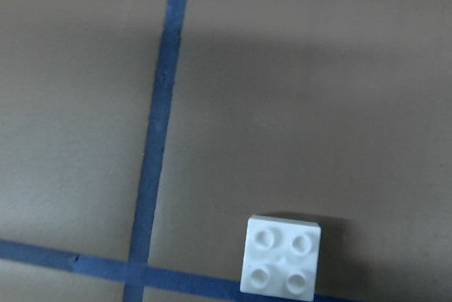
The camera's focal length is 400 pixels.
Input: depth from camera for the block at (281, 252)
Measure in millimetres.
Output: That's 165 millimetres.
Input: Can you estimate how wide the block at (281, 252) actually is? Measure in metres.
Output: 0.030 metres
